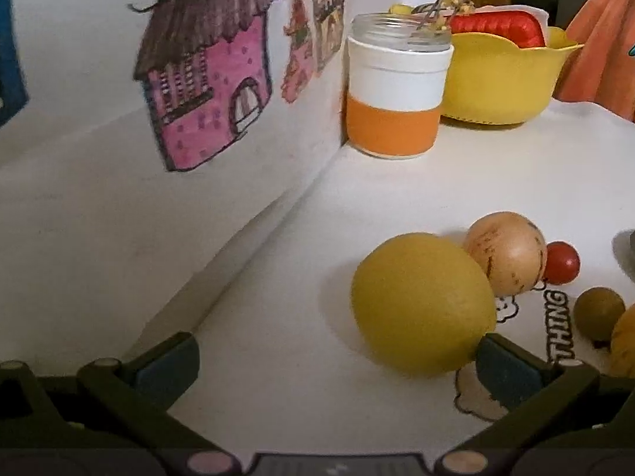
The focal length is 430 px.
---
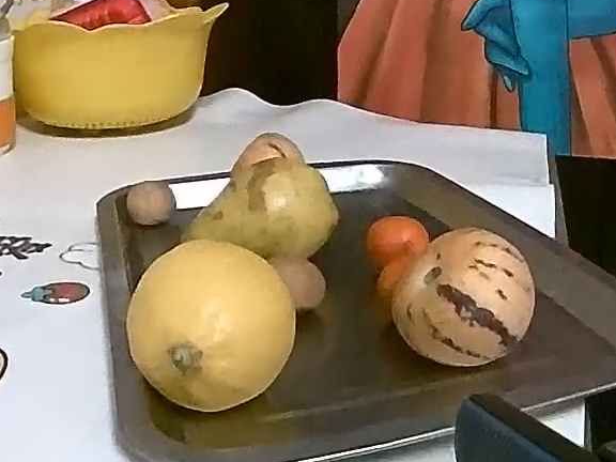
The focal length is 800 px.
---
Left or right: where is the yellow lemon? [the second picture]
left
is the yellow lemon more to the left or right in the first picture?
right
